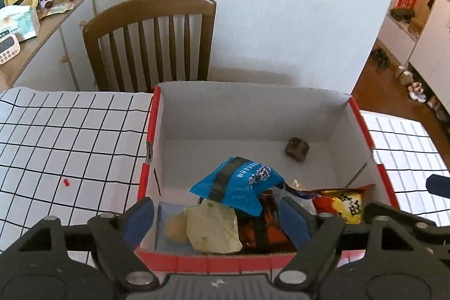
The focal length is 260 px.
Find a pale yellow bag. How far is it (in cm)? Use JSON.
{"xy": [213, 227], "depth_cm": 24.6}
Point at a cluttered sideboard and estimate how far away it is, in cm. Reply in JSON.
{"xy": [45, 25], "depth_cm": 60.0}
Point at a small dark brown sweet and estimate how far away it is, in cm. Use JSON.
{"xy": [296, 148], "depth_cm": 38.2}
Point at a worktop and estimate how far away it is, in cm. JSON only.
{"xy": [28, 151], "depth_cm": 35.9}
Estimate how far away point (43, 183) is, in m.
0.327
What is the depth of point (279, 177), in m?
0.273
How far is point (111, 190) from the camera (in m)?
0.336
